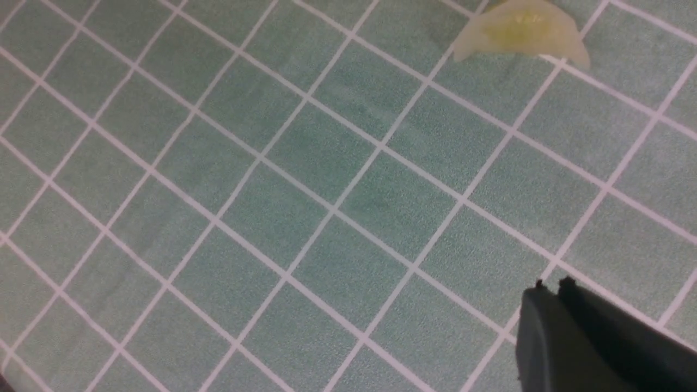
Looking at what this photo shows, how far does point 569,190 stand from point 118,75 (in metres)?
0.24

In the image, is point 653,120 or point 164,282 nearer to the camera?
point 653,120

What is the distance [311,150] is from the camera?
0.25 meters

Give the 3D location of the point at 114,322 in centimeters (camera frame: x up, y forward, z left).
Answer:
(-6.0, 25.2, 12.4)

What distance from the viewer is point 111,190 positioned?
26.7cm

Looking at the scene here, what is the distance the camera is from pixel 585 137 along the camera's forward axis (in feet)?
0.74

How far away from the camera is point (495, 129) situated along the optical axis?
9.19 inches

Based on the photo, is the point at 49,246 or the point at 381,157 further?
the point at 49,246

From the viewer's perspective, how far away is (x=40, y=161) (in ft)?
0.92

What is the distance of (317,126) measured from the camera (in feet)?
0.82

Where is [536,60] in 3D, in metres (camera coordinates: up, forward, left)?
(0.069, 0.236, -0.085)

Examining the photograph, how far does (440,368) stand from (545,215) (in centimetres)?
8.3

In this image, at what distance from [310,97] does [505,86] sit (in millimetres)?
97

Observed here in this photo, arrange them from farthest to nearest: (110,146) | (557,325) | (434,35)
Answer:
(110,146) > (434,35) > (557,325)

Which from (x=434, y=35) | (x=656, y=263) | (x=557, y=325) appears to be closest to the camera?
(x=557, y=325)

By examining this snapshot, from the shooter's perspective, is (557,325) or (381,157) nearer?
(557,325)

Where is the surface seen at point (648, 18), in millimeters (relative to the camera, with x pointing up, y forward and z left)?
(86, 229, -134)

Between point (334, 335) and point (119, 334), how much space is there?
0.365 ft

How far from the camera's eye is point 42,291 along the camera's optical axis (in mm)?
264

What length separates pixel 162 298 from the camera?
25.0cm

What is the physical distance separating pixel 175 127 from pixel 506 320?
0.19 m

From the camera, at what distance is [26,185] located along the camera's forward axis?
27.8cm

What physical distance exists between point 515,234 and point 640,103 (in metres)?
0.08
